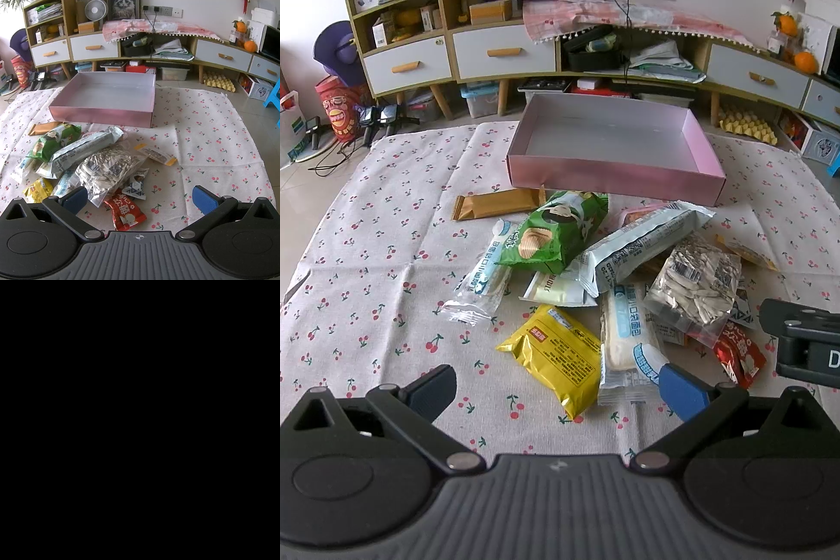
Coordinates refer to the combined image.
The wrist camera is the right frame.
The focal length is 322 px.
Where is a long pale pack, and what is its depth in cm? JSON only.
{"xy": [640, 246], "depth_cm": 24.4}
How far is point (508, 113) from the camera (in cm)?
115.0
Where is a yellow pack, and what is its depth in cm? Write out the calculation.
Pixel: (560, 354)
Endpoints: (539, 380), (588, 329)
Span in the image = √((588 − 539)² + (380 − 329)²) = 71 px
Actual span ≈ 5.4 cm
Depth = focal length × actual span ÷ span in the image = 322 × 5.4 ÷ 71 = 24.5 cm
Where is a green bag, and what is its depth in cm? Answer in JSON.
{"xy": [556, 234], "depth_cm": 24.9}
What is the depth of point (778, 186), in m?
0.39
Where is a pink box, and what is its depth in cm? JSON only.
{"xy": [616, 173], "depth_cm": 33.3}
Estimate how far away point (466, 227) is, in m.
0.33
